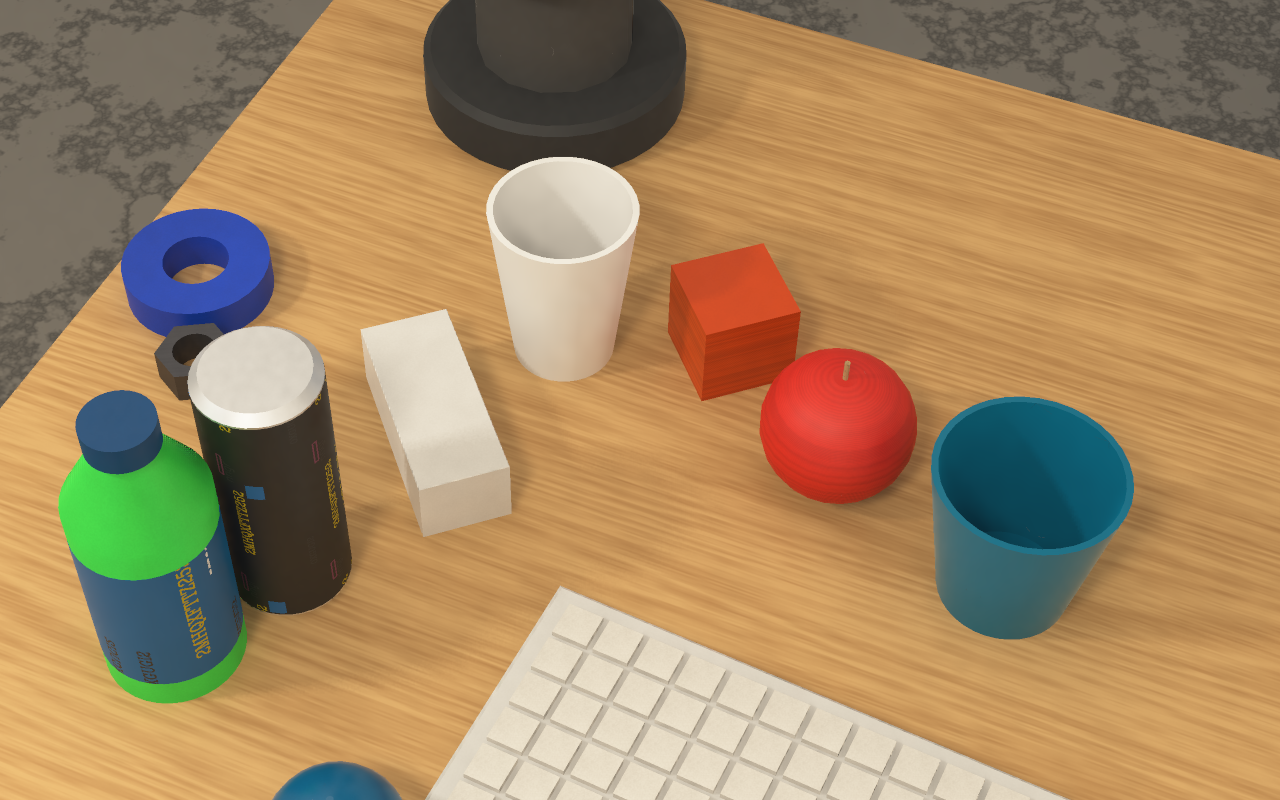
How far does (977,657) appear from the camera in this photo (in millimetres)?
871

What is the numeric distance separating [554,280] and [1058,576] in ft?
0.832

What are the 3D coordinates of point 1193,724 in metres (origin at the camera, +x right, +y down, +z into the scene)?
(0.232, 0.136, 0.852)

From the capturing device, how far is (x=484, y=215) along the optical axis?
103.8 cm

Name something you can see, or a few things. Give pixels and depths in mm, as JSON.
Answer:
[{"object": "cup", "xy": [1026, 501], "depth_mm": 896}, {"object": "cube", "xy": [732, 320], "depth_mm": 931}]

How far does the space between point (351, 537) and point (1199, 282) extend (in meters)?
0.441

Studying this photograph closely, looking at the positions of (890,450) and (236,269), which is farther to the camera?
(236,269)

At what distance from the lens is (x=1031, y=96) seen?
110.8 centimetres

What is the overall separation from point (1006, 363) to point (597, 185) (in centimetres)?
21.7

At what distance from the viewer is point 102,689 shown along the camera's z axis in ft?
2.790

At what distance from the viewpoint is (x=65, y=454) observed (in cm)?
93.1

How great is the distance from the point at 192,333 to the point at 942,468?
0.359 meters

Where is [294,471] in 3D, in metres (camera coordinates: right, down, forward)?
(-0.136, 0.028, 0.802)

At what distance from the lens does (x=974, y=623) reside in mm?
874

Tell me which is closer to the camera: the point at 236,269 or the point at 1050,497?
the point at 1050,497

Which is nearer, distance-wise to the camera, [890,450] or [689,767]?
[689,767]

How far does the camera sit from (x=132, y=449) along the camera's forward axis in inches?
29.36

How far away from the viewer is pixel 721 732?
824 mm
